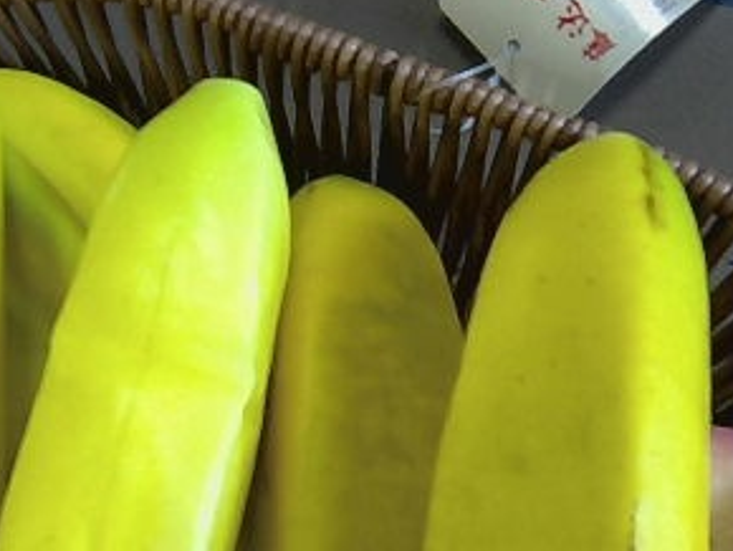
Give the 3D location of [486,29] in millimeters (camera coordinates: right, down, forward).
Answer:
(27, -55, 270)

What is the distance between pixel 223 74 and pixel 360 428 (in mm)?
95

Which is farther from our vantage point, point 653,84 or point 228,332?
point 653,84

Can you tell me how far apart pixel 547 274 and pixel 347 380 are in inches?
1.52

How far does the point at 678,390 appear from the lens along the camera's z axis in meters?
0.165

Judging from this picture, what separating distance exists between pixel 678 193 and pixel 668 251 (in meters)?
0.020

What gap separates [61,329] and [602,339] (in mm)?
83

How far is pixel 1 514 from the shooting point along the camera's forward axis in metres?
0.185

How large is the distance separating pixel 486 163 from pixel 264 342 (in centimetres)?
7.3

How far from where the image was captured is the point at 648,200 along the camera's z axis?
0.185 m

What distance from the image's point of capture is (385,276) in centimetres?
21.2

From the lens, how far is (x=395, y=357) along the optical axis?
199mm

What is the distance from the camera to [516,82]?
0.268m

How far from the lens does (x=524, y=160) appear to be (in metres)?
0.234

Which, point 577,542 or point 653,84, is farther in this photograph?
point 653,84

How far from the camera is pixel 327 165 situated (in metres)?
0.258

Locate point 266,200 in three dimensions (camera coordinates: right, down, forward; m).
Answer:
(-0.016, -0.012, 0.197)

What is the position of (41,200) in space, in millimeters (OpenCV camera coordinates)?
(-58, -13, 216)

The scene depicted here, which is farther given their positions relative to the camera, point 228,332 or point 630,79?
point 630,79

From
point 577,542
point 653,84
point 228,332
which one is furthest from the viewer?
point 653,84

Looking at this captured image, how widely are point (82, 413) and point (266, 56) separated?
3.74 inches

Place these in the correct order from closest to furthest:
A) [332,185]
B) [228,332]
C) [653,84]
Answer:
[228,332]
[332,185]
[653,84]

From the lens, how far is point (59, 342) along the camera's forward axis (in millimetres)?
183
